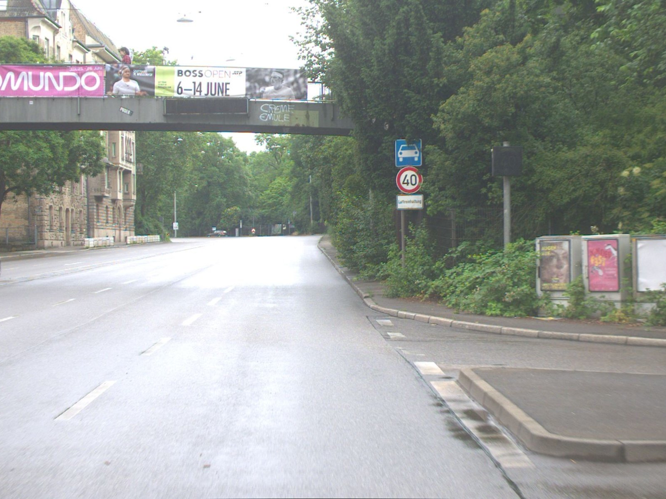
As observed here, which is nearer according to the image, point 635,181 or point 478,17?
point 635,181

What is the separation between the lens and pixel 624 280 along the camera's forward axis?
78.3ft

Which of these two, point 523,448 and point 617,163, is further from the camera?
point 617,163

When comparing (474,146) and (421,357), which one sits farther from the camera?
(474,146)

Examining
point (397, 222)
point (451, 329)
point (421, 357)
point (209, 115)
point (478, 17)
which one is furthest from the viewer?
point (209, 115)

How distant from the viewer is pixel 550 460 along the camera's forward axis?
9680mm

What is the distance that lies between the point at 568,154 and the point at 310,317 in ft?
24.8

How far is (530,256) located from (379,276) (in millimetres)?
11045

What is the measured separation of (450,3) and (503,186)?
5158mm

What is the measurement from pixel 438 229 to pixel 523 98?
146 inches

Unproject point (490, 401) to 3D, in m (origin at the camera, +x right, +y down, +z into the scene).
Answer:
(1.40, 1.35, 12.71)

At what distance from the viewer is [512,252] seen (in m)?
29.2

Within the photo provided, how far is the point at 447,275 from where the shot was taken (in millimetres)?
30264

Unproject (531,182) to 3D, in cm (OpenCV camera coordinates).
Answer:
(406, -136, 2919)

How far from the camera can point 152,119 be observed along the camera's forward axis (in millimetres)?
42245

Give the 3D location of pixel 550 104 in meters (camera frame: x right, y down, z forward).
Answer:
(4.63, -3.07, 30.44)

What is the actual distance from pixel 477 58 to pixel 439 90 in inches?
51.6

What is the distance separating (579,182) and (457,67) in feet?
13.4

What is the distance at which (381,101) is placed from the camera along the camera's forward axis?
106ft

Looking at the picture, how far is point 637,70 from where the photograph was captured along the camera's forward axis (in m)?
31.5

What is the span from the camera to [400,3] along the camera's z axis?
3105 centimetres

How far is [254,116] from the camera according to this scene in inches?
1673

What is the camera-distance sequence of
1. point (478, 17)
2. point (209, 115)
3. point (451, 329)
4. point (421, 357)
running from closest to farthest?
1. point (421, 357)
2. point (451, 329)
3. point (478, 17)
4. point (209, 115)
